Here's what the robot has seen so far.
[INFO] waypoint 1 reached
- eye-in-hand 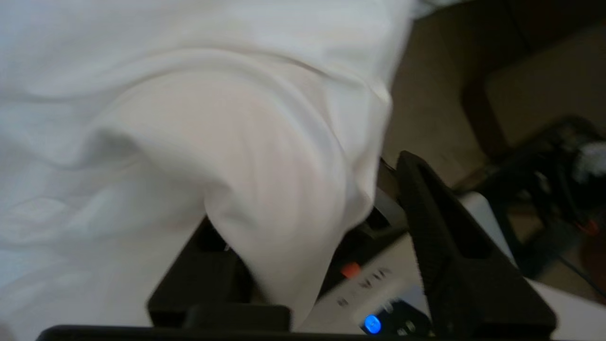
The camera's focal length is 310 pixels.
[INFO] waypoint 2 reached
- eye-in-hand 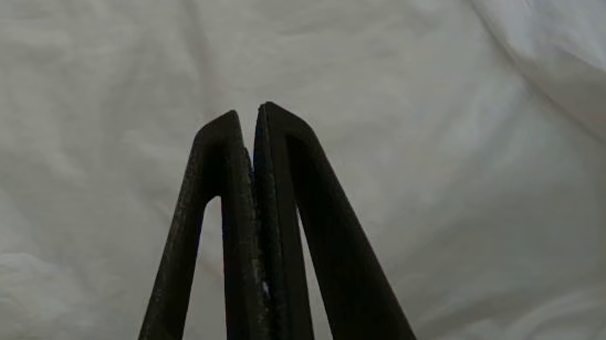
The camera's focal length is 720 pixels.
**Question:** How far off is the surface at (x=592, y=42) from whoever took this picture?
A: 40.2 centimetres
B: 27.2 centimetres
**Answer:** A

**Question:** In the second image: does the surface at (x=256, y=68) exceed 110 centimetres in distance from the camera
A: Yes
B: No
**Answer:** B

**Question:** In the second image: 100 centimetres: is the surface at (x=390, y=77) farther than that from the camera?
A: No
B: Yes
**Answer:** A

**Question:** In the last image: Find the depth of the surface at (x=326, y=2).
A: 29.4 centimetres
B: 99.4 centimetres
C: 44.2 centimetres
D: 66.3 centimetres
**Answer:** C

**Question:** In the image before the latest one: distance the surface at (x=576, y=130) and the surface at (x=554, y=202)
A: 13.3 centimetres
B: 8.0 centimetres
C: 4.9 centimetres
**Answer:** A

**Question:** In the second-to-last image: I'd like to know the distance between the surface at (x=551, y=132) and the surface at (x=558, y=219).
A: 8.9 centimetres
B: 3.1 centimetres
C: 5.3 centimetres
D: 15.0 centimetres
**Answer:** D

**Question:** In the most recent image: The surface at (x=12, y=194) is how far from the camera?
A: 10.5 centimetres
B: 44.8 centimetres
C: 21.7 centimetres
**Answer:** B

